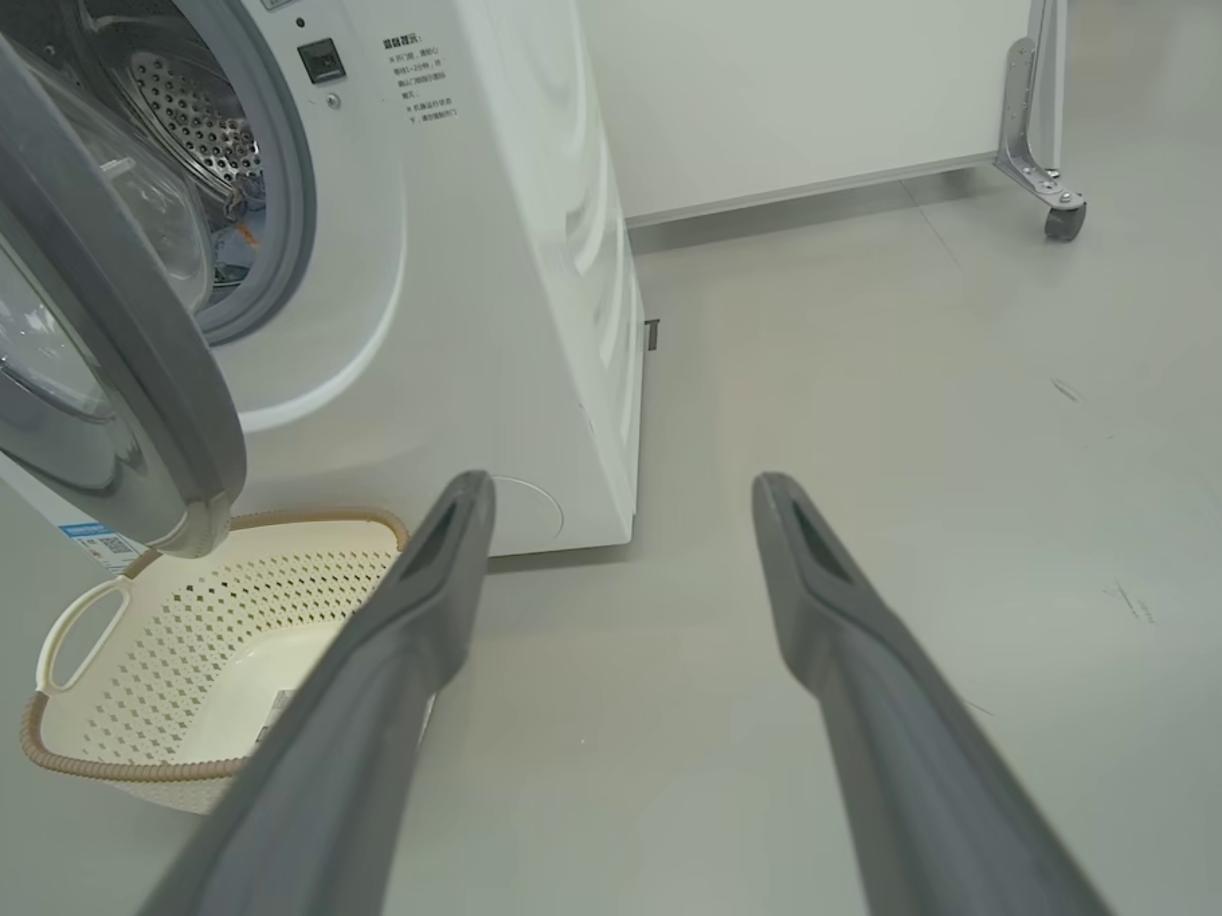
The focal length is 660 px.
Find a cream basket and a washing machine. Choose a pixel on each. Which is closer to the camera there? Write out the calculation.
Cream basket: pixel (152, 723), depth ~ 57.9 cm
Washing machine: pixel (122, 280), depth ~ 24.3 cm
Depths: 24.3 < 57.9
Closer: washing machine
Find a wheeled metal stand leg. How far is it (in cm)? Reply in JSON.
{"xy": [1018, 165], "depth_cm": 95.6}
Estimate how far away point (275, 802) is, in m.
0.058
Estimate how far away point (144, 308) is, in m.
0.253
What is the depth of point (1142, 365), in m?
0.700
